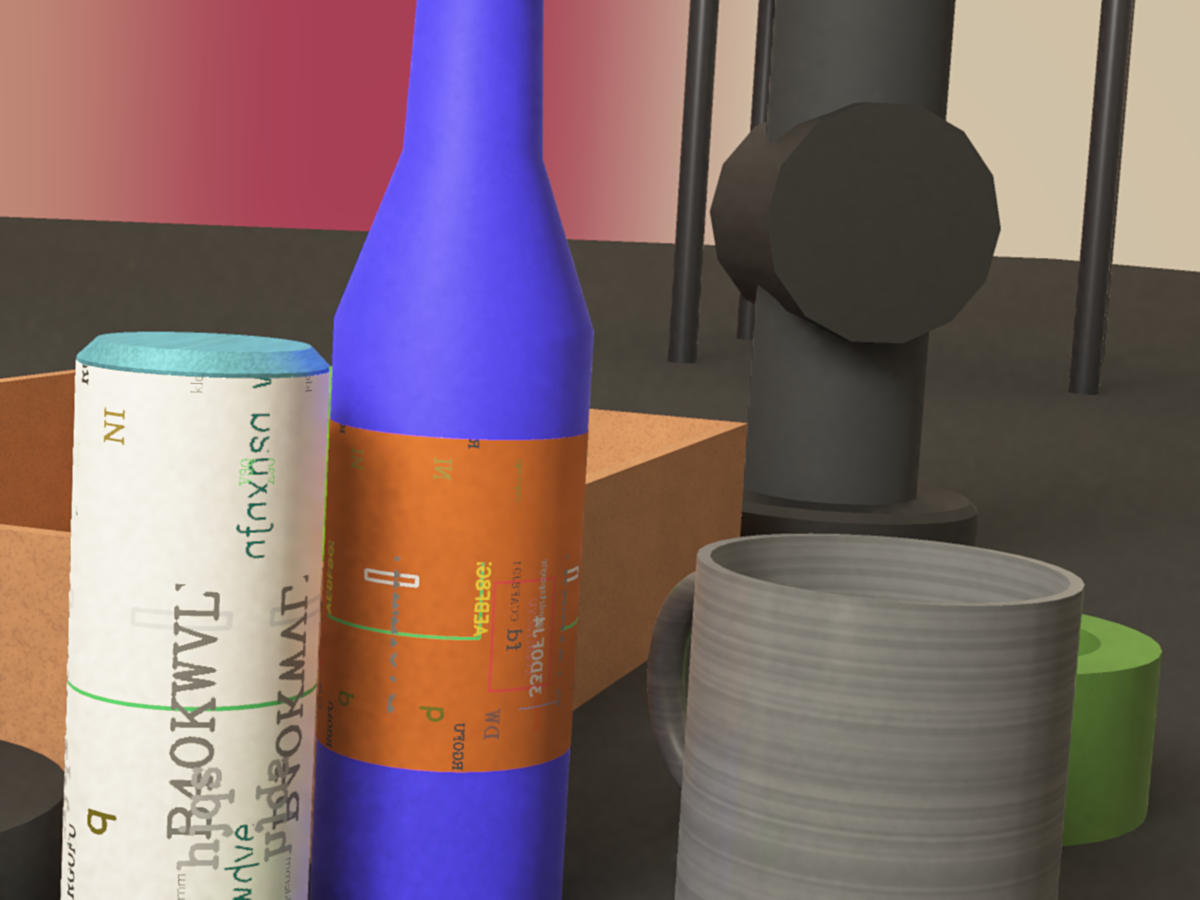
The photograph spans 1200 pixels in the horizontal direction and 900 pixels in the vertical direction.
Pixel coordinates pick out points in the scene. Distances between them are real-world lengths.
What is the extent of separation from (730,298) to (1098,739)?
2.743 meters

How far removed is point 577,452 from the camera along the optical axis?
1.629 ft

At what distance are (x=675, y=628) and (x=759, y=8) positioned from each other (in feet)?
6.387

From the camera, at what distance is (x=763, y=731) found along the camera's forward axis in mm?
472

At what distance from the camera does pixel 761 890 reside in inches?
18.70

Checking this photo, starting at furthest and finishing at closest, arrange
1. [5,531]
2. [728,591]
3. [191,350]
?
[5,531] > [728,591] > [191,350]

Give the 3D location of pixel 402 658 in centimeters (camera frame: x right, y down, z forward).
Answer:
(-4.4, 4.6, 48.4)

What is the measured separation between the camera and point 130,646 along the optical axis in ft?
1.464

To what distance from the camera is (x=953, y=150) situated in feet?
3.090

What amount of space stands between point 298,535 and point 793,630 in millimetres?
107

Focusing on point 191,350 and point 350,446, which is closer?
point 191,350

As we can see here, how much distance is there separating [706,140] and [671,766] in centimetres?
156.1

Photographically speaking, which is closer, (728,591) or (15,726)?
(728,591)

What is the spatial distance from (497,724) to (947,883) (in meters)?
0.105

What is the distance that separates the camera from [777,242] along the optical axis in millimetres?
934

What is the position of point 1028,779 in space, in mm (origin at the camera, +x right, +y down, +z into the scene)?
(93, 72, 473)

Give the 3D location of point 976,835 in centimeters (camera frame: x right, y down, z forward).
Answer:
(8.1, 8.3, 46.7)

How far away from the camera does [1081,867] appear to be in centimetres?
57.7

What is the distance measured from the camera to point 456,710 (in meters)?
0.485

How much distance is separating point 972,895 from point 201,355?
20.0cm

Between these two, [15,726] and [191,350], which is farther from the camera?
[15,726]

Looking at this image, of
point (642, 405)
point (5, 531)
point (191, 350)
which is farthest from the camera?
point (642, 405)

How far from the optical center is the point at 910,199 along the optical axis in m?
0.942
